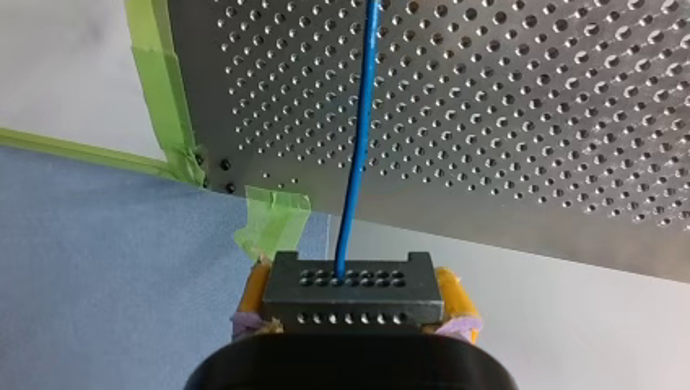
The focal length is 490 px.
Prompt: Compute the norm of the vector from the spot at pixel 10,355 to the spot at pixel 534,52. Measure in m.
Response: Straight line: 0.840 m.

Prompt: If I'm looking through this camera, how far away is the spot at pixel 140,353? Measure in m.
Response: I'd estimate 0.728 m.

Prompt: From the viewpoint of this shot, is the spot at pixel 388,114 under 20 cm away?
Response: Nope.

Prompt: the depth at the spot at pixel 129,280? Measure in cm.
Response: Roughly 67.5 cm from the viewpoint.

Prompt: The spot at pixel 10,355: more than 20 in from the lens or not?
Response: Yep.

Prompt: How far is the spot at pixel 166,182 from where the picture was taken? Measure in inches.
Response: 23.4 in.

